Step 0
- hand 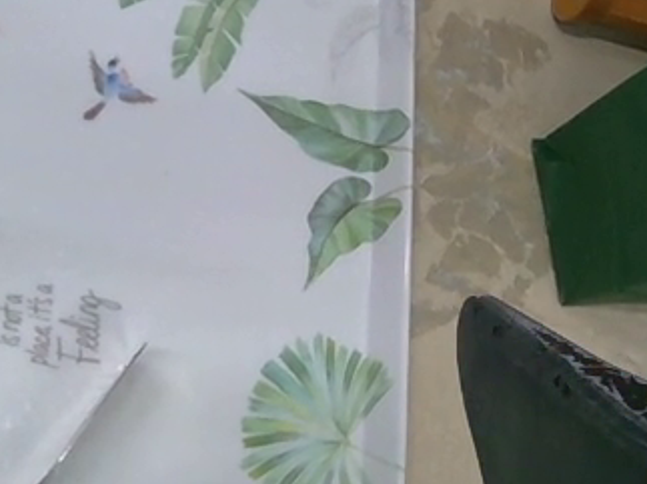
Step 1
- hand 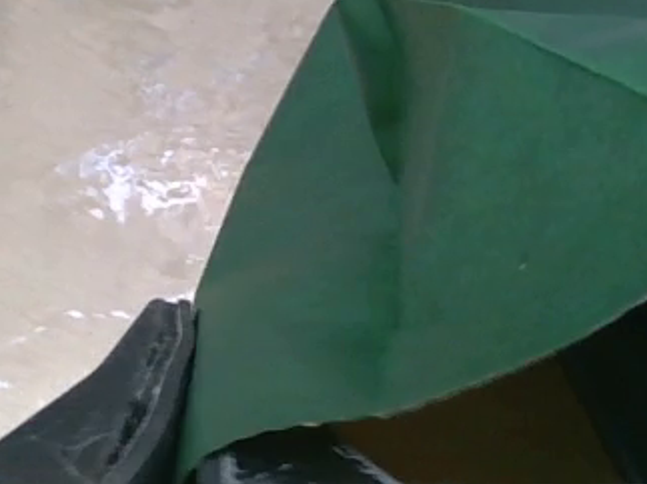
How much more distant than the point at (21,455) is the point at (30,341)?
About 336 mm.
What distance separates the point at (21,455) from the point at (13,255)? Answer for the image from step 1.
About 374 mm.
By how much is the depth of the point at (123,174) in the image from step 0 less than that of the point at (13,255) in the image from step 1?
80 mm.
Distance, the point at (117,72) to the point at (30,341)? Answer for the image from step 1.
About 151 mm.
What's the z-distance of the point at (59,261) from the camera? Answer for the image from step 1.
About 428 mm.
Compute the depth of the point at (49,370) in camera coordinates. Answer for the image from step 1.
About 411 mm.
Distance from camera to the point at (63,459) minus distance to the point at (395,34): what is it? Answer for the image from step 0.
About -83 mm.
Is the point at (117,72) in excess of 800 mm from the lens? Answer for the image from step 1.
No.
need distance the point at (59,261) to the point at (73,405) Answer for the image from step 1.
About 350 mm.
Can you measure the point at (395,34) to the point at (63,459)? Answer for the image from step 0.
About 235 mm.
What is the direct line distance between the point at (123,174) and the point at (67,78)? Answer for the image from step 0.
About 48 mm.
